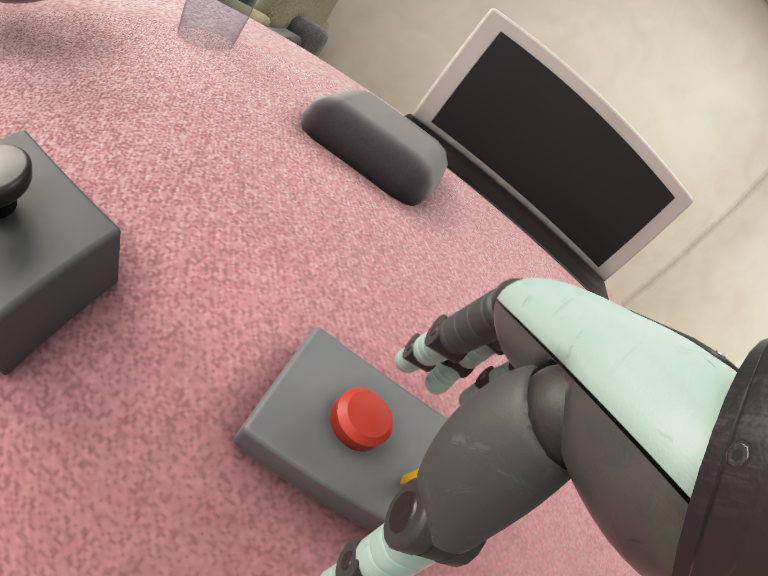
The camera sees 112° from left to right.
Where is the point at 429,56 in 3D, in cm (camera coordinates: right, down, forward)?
(34.3, -174.5, 258.9)

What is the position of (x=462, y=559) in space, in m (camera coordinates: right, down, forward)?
(0.020, 0.069, 0.082)

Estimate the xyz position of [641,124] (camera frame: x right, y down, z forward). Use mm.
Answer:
(1913, -1215, 2298)

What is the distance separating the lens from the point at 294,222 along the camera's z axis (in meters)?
0.344

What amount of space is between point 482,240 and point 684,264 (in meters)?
3.119

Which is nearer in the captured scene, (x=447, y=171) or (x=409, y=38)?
(x=447, y=171)

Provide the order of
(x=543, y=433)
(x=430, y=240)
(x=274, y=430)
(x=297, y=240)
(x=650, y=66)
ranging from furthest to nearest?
1. (x=650, y=66)
2. (x=430, y=240)
3. (x=297, y=240)
4. (x=274, y=430)
5. (x=543, y=433)

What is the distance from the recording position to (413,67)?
2.674m

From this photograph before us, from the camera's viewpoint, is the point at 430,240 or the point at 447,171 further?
the point at 447,171

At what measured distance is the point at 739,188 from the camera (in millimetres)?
2175

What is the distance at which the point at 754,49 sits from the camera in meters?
1.569

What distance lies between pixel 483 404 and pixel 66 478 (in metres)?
0.199

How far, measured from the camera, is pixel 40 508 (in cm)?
11.5

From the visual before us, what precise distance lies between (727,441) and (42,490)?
240mm

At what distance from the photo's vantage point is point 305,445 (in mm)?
192

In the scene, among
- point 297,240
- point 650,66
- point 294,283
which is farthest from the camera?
point 650,66

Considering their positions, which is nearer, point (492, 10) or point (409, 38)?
point (492, 10)

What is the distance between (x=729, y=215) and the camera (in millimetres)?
2285

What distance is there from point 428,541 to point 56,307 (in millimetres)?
208

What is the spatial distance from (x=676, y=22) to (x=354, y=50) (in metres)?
2.505

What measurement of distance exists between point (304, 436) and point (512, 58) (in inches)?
26.89

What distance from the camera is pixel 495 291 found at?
0.130m

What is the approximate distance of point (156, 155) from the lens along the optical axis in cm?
29.8
